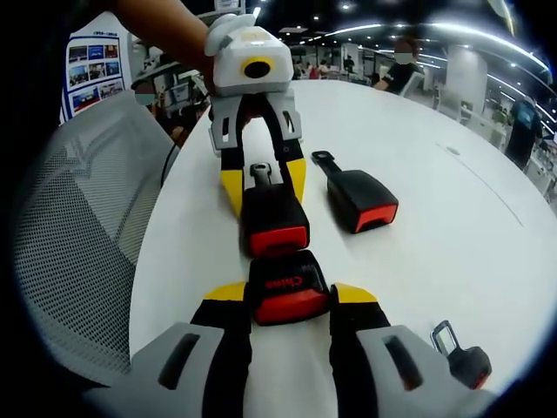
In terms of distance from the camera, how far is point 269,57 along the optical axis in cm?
12.0

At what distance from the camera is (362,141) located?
328 mm

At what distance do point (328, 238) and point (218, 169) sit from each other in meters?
0.21

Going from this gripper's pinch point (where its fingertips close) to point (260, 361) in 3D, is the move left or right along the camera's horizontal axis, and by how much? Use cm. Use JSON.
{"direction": "left", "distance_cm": 2.0}

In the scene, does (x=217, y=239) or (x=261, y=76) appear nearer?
(x=261, y=76)

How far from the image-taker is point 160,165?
0.29m

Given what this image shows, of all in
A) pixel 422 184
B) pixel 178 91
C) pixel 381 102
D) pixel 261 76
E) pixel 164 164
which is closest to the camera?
pixel 261 76

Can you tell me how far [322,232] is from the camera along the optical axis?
0.17 meters

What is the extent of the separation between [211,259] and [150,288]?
2.93 inches

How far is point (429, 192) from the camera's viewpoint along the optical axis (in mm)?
205

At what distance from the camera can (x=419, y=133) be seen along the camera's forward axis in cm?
38.5

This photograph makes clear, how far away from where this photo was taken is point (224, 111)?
0.16 m

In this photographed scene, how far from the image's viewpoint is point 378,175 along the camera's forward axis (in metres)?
0.24

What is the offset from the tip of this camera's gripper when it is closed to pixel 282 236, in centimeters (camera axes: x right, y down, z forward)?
(-0.5, -3.9, 1.5)

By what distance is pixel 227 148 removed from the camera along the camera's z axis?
0.559 ft

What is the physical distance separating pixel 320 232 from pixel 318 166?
12.3 centimetres

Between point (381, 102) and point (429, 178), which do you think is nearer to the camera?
point (429, 178)

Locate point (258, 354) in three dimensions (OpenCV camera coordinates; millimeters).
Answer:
(-18, 102, 96)

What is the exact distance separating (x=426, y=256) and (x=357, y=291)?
0.11 meters

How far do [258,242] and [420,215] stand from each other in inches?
7.38

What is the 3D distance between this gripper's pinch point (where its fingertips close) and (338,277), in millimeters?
42

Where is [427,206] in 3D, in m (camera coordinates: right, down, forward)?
(0.186, 0.000, 0.184)

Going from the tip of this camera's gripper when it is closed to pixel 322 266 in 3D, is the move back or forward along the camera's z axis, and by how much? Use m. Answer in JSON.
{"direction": "forward", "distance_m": 0.021}

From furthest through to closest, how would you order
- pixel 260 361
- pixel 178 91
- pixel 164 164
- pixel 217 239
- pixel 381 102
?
pixel 178 91, pixel 381 102, pixel 164 164, pixel 217 239, pixel 260 361

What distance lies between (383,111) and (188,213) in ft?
2.23

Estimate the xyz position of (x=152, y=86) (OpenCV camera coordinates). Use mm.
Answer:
(-1574, -1450, 1418)

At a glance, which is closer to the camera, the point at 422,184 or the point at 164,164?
the point at 422,184
